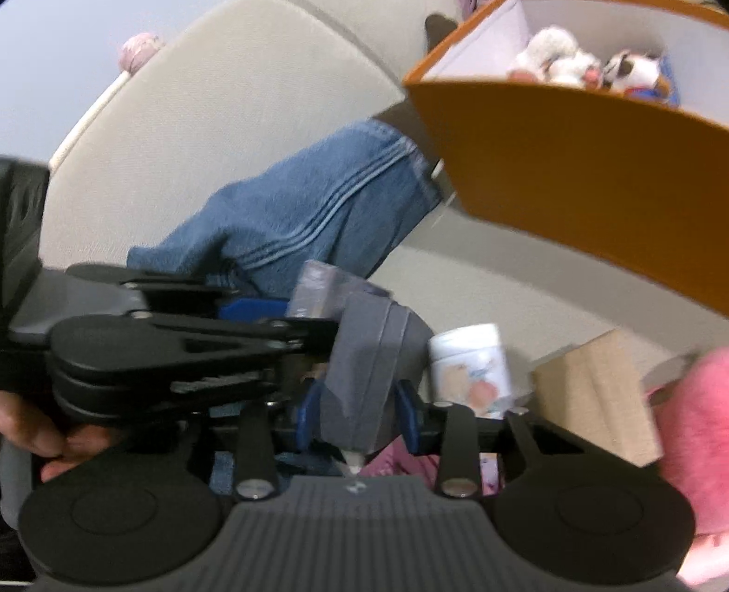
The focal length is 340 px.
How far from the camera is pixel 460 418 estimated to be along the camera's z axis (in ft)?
0.29

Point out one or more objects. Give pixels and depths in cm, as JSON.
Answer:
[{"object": "grey box", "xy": [365, 364], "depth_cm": 15.8}, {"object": "cardboard box", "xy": [596, 387], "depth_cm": 11.6}, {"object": "card box", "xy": [318, 289], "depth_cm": 19.4}, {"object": "white peach-print canister", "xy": [470, 368], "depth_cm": 18.4}]

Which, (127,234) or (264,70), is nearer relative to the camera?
(127,234)

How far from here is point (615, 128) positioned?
4.06 inches

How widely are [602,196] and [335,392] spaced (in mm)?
165

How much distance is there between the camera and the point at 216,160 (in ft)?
0.99

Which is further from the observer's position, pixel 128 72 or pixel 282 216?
pixel 128 72

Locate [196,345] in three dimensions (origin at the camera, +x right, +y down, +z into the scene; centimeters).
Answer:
(-5.7, 1.7, 10.9)

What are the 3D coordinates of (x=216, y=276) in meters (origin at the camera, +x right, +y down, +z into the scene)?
(-0.096, -0.013, 0.212)

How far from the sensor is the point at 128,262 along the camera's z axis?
23.0 cm

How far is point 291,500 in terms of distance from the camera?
52 mm

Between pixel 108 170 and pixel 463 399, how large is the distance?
1.229 ft

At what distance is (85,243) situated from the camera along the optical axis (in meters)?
0.26

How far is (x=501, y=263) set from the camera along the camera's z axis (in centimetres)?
22.8

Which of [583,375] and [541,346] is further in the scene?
[541,346]

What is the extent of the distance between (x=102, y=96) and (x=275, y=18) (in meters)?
0.27

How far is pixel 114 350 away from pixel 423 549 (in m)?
0.10

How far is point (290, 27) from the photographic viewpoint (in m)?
0.32
